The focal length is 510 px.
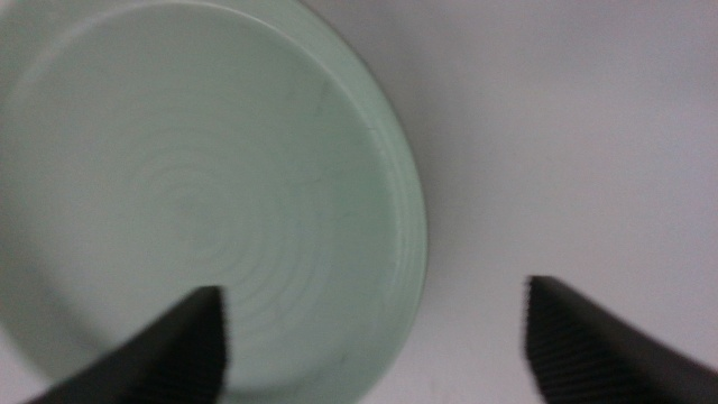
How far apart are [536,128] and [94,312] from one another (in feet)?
0.677

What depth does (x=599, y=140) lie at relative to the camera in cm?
18.0

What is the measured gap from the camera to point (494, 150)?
18.7 centimetres

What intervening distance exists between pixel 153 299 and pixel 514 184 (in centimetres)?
16.2

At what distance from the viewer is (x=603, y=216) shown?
185 millimetres

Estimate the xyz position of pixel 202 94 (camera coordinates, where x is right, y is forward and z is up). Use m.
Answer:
(-0.062, 0.200, 0.042)

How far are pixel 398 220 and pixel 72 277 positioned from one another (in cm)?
15.3

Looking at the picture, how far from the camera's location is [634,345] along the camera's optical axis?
0.276 feet

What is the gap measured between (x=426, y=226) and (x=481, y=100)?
2.00 inches

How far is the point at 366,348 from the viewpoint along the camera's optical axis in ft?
0.694

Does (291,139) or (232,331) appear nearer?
(291,139)

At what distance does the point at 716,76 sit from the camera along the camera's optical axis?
0.168 meters

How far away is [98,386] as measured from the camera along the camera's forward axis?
79mm

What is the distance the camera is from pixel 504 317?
0.659 ft

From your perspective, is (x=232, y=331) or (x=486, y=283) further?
(x=232, y=331)

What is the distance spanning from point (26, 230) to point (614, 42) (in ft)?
0.823

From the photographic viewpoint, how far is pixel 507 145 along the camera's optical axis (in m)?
0.186

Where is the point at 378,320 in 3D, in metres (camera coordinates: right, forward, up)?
(0.008, 0.207, -0.049)

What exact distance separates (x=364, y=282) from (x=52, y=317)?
14.7 centimetres

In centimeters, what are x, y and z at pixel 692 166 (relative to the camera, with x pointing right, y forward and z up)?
(11.5, 17.6, 1.2)

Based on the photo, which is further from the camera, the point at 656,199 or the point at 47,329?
the point at 47,329

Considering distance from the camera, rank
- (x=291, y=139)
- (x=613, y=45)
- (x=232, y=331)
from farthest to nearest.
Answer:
1. (x=232, y=331)
2. (x=291, y=139)
3. (x=613, y=45)

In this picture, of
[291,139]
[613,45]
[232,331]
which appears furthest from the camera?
[232,331]
